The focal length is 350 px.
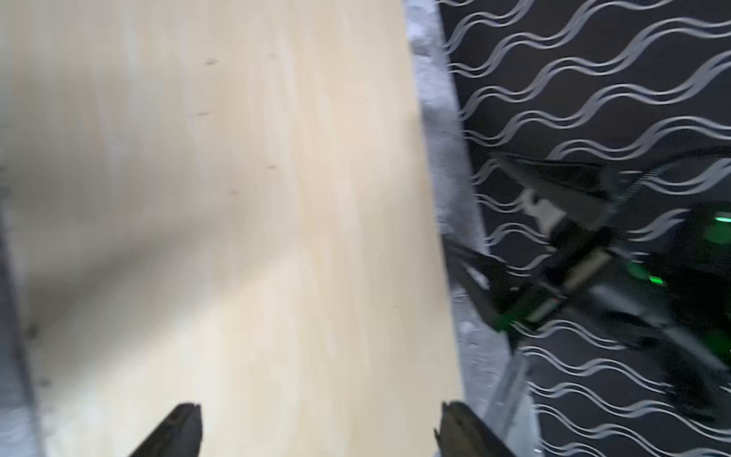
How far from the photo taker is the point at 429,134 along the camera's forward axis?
0.361 meters

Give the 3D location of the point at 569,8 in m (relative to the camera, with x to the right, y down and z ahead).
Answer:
(0.208, -0.214, 0.394)

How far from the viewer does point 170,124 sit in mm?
152

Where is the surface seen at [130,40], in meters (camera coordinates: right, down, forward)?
(-0.102, -0.076, 0.142)

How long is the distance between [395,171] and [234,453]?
0.716ft

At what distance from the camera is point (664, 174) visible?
1.259 feet

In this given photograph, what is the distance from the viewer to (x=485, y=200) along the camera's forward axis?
480 mm

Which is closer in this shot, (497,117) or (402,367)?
(402,367)

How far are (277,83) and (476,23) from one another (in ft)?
1.107

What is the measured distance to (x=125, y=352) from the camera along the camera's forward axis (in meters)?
0.130

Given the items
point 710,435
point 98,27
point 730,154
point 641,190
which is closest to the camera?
point 98,27

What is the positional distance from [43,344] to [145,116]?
0.091 meters

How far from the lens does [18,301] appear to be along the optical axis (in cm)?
10.7

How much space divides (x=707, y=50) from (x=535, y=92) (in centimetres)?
13.3

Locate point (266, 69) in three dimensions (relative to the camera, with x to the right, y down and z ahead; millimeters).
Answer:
(-59, -87, 201)

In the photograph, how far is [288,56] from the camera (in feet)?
0.706

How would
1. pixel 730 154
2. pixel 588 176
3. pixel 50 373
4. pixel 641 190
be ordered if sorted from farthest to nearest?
pixel 641 190 → pixel 730 154 → pixel 588 176 → pixel 50 373

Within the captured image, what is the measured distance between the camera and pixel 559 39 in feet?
1.325

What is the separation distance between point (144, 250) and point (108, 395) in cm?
5.3

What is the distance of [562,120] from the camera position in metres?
0.419

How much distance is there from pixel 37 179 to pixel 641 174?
1.576 feet

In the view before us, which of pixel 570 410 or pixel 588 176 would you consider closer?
pixel 588 176

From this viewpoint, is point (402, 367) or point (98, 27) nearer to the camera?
point (98, 27)
